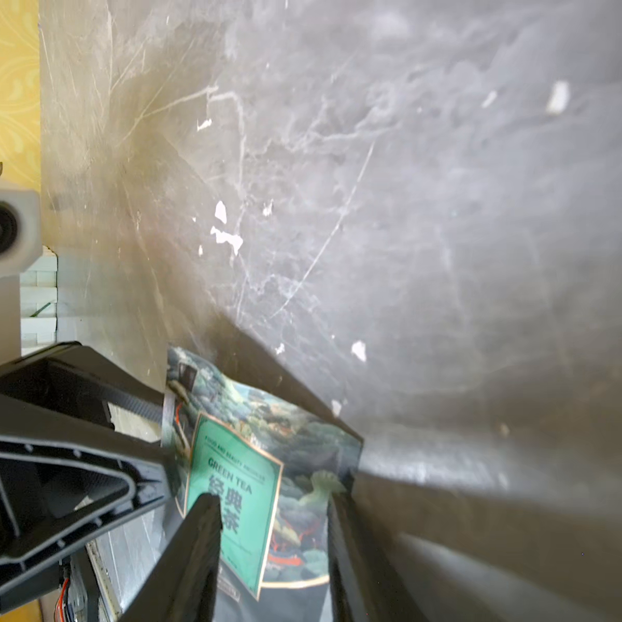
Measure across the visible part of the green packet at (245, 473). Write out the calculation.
Physical size ≈ 6.1 cm
Edges: (221, 574), (266, 392)
Size in pixels = sqrt((266 - 221)^2 + (574 - 392)^2) = 187 px
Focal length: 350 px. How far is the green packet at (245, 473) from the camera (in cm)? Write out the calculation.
Depth = focal length * physical size / size in pixels = 350 * 6.1 / 187 = 11.4 cm
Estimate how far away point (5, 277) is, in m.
0.148
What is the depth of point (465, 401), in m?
0.074
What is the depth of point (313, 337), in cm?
10.7
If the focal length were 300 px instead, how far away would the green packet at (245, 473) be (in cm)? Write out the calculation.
Depth = focal length * physical size / size in pixels = 300 * 6.1 / 187 = 9.8 cm
